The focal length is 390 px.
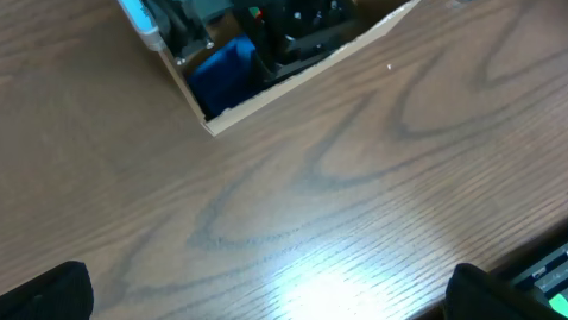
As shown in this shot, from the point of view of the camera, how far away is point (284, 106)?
36.2 centimetres

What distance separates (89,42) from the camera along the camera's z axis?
34.8cm

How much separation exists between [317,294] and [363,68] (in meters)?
0.216

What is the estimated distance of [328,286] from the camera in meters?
0.361

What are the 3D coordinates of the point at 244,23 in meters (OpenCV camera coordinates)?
(-0.024, -0.083, 0.230)

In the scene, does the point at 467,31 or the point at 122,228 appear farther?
the point at 467,31

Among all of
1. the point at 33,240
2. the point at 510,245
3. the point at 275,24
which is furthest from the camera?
the point at 510,245

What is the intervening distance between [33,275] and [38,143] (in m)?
0.119

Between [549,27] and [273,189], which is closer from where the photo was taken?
[273,189]

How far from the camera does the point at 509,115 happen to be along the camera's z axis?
382 millimetres

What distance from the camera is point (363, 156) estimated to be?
368 millimetres

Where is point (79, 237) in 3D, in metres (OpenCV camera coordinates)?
(-0.186, 0.070, 0.342)

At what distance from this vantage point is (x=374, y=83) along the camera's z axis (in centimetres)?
37.1

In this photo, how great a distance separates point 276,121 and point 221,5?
0.170 m

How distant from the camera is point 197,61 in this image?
354 millimetres

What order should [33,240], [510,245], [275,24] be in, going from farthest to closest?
[510,245] → [33,240] → [275,24]

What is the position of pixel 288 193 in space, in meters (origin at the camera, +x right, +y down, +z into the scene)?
(0.003, 0.031, 0.360)

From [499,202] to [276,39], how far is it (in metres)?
0.285

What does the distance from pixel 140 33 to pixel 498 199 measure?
0.350 meters

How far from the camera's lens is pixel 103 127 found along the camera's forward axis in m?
0.347

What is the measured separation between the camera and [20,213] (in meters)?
0.338

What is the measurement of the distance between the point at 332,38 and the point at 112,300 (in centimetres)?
29.2

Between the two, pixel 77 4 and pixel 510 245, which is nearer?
pixel 77 4
